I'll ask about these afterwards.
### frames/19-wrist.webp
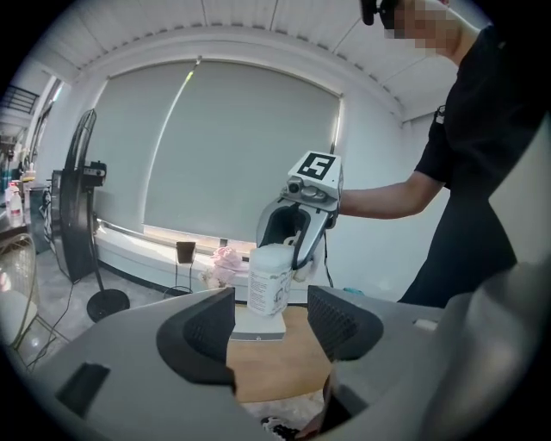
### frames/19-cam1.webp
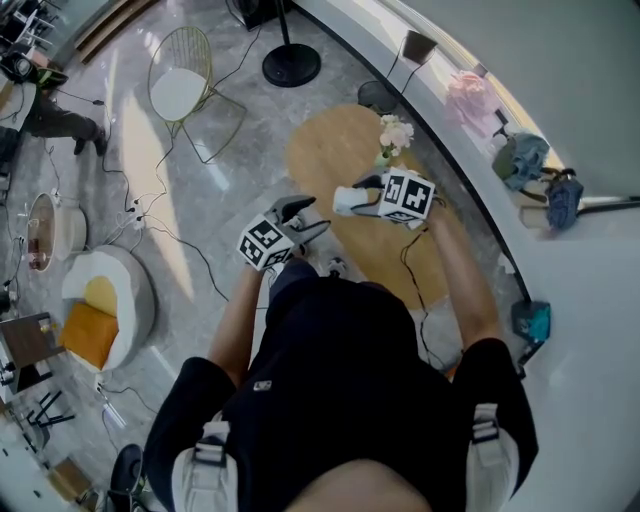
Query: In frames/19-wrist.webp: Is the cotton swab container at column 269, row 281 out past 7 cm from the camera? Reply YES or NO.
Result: YES
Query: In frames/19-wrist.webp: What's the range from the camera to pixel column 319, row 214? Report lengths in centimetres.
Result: 19.6 cm
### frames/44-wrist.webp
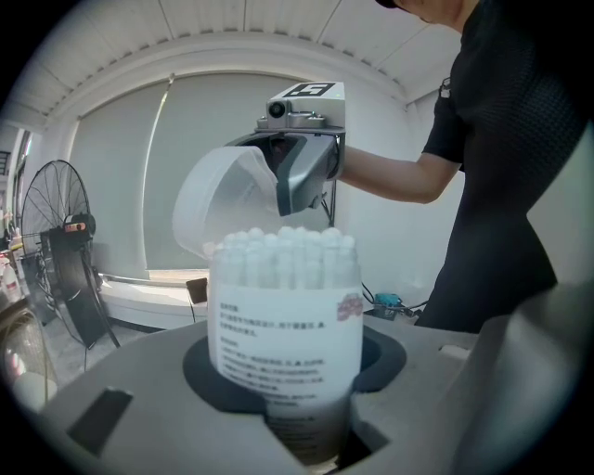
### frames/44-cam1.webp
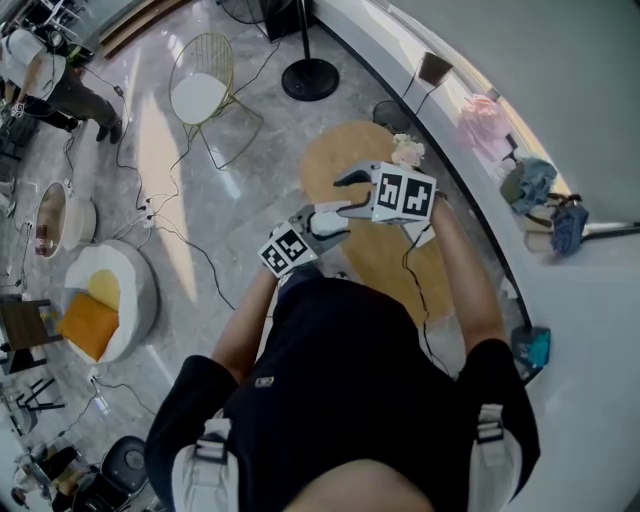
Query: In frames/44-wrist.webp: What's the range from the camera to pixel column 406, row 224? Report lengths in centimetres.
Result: 134.9 cm
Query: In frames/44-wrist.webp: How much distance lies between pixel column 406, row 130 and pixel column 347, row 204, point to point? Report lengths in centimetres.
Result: 140.8 cm
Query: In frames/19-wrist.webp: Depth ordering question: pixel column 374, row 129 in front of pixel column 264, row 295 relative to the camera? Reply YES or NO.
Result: NO
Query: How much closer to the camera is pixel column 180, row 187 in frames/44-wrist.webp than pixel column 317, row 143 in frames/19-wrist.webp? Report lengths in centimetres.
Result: 32.8 cm
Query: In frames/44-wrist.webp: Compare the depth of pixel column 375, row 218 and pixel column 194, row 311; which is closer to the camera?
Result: pixel column 194, row 311
